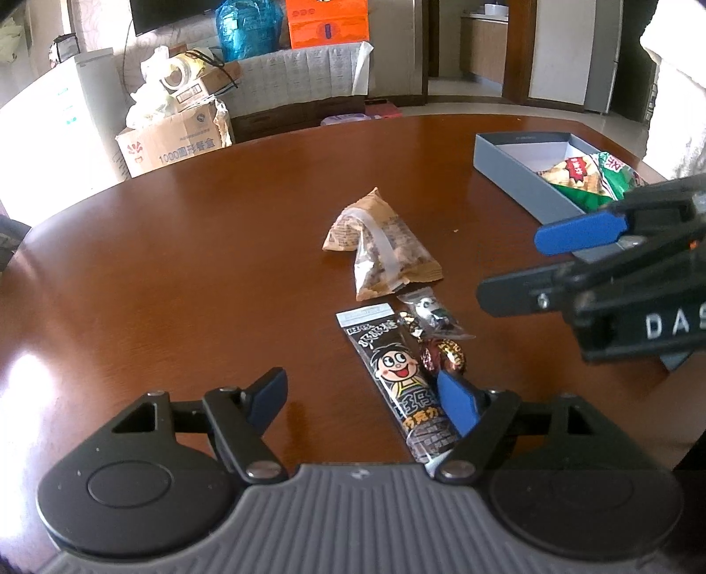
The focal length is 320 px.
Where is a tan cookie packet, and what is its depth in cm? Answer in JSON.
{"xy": [391, 258], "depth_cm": 20.5}
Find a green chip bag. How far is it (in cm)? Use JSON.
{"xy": [596, 180], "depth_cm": 22.5}
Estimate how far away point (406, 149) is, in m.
0.389
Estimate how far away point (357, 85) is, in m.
1.541
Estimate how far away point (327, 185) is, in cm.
32.9
